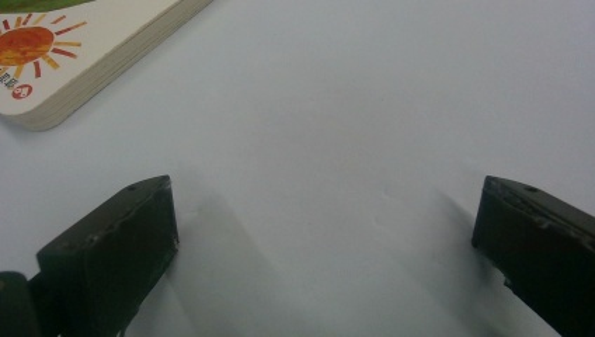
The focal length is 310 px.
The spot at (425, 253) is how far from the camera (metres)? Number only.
0.094
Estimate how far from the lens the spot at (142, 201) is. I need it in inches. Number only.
2.6
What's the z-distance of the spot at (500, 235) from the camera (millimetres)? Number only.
73
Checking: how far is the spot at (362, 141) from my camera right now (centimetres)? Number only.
11.2
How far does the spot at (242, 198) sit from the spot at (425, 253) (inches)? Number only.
2.4
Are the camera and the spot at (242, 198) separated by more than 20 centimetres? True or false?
False.
